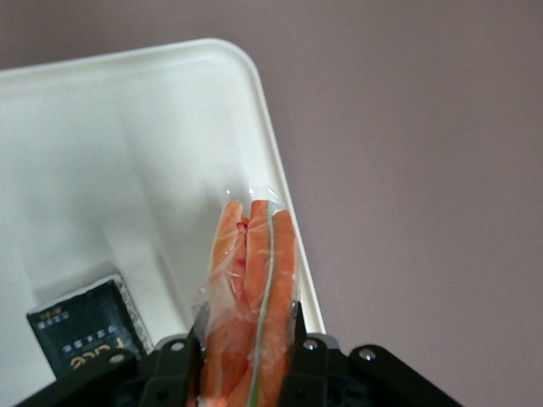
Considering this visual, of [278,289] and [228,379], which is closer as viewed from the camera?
[228,379]

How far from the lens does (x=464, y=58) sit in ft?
0.998

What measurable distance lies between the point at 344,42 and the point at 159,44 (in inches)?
5.93

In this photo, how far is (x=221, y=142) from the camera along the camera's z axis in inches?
9.97

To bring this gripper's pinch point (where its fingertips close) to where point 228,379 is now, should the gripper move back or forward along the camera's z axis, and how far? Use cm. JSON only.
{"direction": "back", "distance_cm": 3.9}

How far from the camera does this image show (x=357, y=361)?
10.1cm

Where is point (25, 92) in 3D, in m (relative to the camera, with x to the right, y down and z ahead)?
(-0.172, -0.077, 0.223)

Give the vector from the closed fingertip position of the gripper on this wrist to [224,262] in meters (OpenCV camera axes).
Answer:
(-0.016, -0.024, 0.008)

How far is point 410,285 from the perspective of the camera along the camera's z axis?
0.294 m

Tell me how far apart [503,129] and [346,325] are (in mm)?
242

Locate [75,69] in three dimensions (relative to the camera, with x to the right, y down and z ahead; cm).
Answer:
(-14.2, -9.6, 23.0)

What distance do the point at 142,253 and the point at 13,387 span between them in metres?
0.122

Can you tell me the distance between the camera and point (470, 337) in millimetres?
309

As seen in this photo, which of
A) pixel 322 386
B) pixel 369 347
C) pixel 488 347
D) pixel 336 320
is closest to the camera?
pixel 322 386

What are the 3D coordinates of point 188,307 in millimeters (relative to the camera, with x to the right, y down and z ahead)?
(-66, 79, 247)

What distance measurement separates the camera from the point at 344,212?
0.279m

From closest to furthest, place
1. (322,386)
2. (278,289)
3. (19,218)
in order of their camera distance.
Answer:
(322,386) < (278,289) < (19,218)

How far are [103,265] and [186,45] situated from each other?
17.4 cm

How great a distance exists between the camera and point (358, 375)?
99 mm

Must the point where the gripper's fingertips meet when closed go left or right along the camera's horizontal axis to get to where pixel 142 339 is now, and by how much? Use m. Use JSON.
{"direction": "left", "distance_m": 0.081}

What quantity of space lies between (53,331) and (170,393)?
0.171 m

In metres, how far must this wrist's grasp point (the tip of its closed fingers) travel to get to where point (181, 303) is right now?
0.112

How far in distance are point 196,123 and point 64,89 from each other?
93mm

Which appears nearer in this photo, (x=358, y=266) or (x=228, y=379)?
(x=228, y=379)

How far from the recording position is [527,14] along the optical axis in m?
0.320

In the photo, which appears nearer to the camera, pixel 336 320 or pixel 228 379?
pixel 228 379

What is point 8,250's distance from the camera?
0.221 meters
